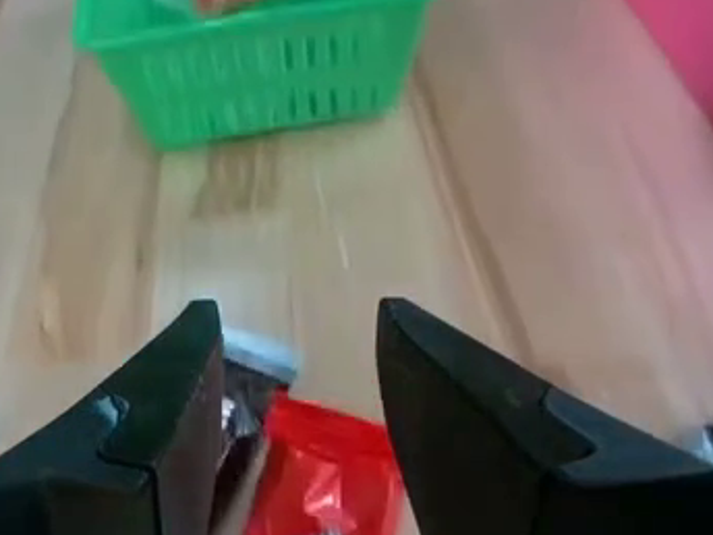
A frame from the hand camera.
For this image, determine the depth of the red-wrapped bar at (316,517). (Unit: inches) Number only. 5.9
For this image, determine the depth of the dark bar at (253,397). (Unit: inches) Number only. 6.7
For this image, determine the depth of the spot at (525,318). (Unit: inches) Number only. 7.7
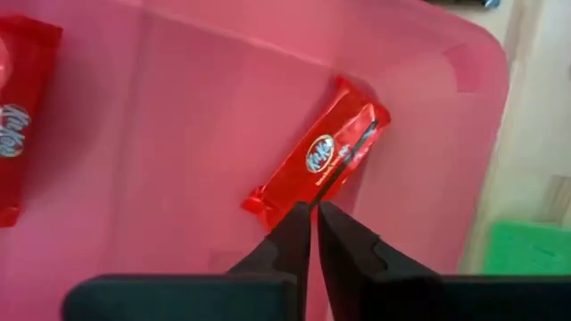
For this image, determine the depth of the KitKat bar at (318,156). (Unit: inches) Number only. 5.7
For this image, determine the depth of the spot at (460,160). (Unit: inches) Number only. 7.2
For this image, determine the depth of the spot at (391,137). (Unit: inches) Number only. 6.7
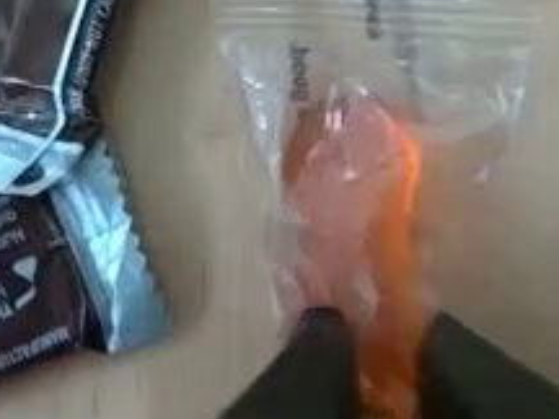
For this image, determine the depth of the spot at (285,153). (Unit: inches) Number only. 4.6
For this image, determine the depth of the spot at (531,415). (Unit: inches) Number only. 2.9
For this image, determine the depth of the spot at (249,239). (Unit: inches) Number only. 4.8
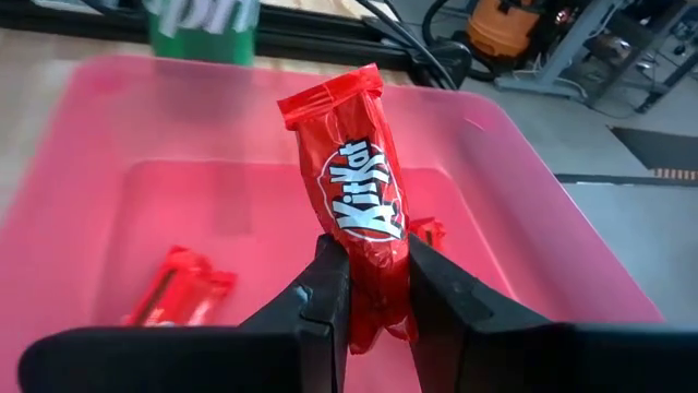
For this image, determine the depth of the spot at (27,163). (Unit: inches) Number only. 7.9
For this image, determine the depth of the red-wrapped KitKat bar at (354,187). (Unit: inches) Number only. 3.6
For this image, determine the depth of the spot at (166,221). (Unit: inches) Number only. 7.8
